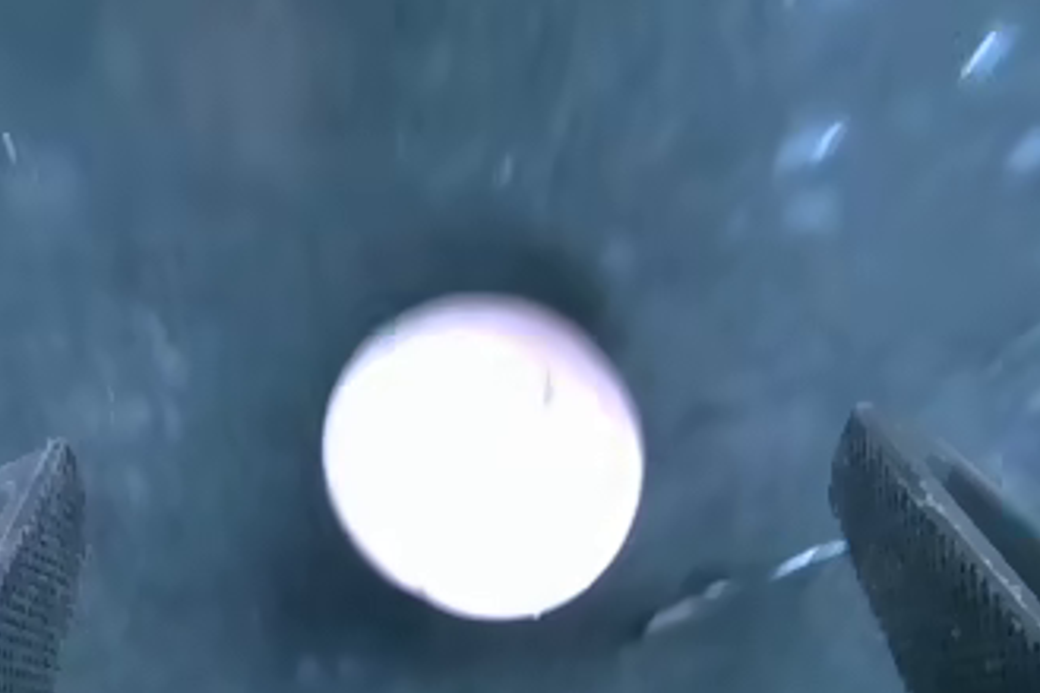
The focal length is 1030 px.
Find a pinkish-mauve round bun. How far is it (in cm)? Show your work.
Pixel: (482, 425)
Endpoints: (369, 339), (601, 572)
Span in the image = sqrt((601 - 369)**2 + (572 - 339)**2) = 329 px
Real span ~ 6.8 cm
Distance from the camera = focal length * real span / span in the image = 1030 * 6.8 / 329 = 21.3 cm
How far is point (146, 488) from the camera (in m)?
0.237
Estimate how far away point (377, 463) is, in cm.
20.6
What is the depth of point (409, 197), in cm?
22.1
